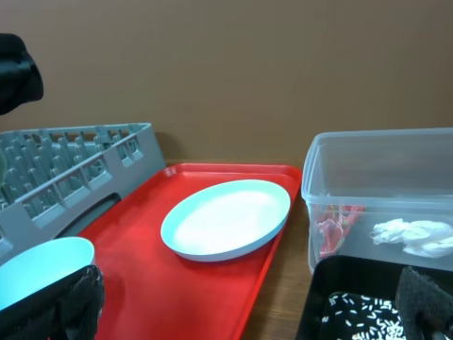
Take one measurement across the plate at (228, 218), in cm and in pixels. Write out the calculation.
Real size ≈ 18.4 cm
Edge pixels: (163, 239), (290, 203)
Size in pixels = √((290 − 163)² + (239 − 203)²) = 132 px
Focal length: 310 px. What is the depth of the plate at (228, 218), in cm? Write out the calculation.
Depth = focal length × real size / size in pixels = 310 × 18.4 / 132 = 43.2 cm
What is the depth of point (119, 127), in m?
0.675
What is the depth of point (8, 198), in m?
0.595
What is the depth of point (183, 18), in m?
0.558
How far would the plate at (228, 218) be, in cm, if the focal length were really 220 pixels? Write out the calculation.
Depth = focal length × real size / size in pixels = 220 × 18.4 / 132 = 30.7 cm
